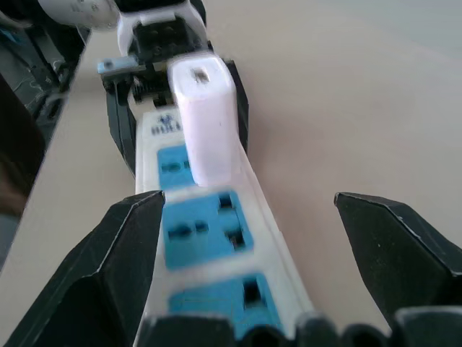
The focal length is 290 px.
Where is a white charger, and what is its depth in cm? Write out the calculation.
Pixel: (203, 87)
Endpoints: (182, 125), (236, 112)
Size in pixels = √((236 - 182)² + (125 - 112)²) = 56 px
Physical size ≈ 2.1 cm
Distance from the camera = focal length × physical size / size in pixels = 290 × 2.1 / 56 = 10.9 cm
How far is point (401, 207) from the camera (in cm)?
7.4
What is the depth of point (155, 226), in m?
0.09
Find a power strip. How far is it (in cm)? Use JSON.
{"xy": [240, 276], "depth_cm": 10.4}
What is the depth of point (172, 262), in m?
0.11
